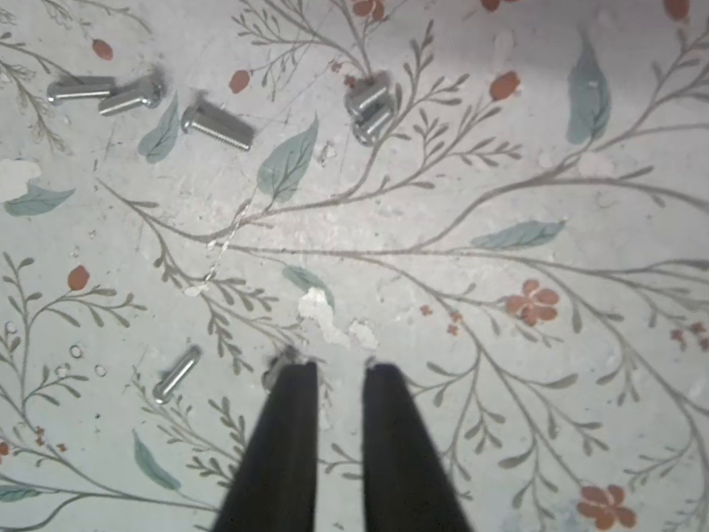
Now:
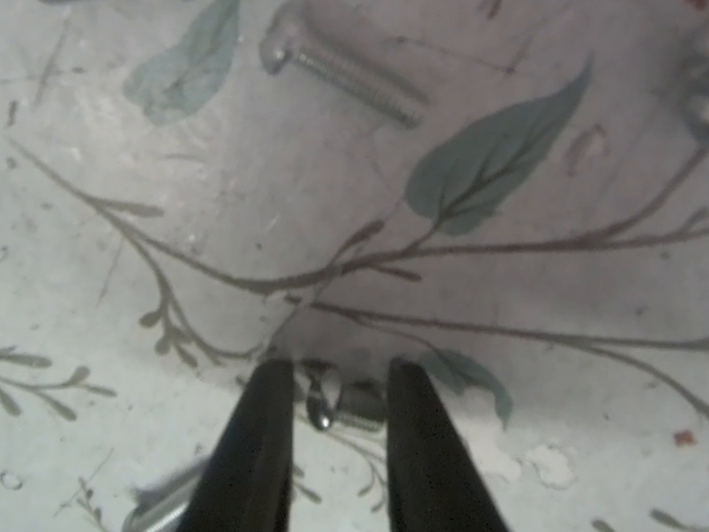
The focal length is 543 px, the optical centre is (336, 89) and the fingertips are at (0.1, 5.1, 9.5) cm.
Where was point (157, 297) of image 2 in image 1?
[160, 250]
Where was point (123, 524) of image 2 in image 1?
[156, 396]
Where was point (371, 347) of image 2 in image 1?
[259, 268]
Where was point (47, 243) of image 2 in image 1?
[112, 226]
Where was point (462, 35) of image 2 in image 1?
[263, 110]
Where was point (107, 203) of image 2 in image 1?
[135, 203]
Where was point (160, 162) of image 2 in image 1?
[155, 181]
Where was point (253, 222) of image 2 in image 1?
[196, 205]
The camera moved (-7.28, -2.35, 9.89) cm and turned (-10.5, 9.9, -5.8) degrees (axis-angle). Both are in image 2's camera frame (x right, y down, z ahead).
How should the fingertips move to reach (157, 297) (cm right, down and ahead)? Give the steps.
Same point in image 1: (160, 250)
Lens distortion: small
With the camera's turn undone = (160, 250) rotated by (10.5, -9.9, 5.8) degrees = (46, 130)
Disparity in y = 130 - 297 = -167 px
Pixels from centre = 130 - 89 = 41 px
Depth = (focal length × move down - pixels from centre × move ahead) / disparity = (543 × (-2.35) - 41 × 9.89) / (-167) = (-1276.05 - 405.49) / (-167) = -1681.54 / (-167) = 10.1 cm
Right of the camera ≈ -3.3 cm
Down from the camera ≈ 3.6 cm
Offset = (right, down, depth) - fingertips = (-3.3, 3.6, 10.1) - (0.1, 5.1, 9.5) = (-3.4, -1.5, 0.6) cm
Would closing now pinch that exact spot? maybe
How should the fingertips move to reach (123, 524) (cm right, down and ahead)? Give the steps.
Same point in image 1: (156, 396)
Lens distortion: small
With the camera's turn undone = (156, 396) rotated by (10.5, -9.9, 5.8) degrees = (38, 270)
Disparity in y = 270 - 524 = -254 px
Pixels from centre = 270 - 89 = 181 px
Depth = (focal length × move down - pixels from centre × move ahead) / disparity = (543 × (-2.35) - 181 × 9.89) / (-254) = (-1276.05 - 1790.09) / (-254) = -3066.14 / (-254) = 12.1 cm
Right of the camera ≈ -4.8 cm
Down from the camera ≈ 9.1 cm
Offset = (right, down, depth) - fingertips = (-4.8, 9.1, 12.1) - (0.1, 5.1, 9.5) = (-4.9, 4.0, 2.6) cm
Would closing now pinch that exact spot? no
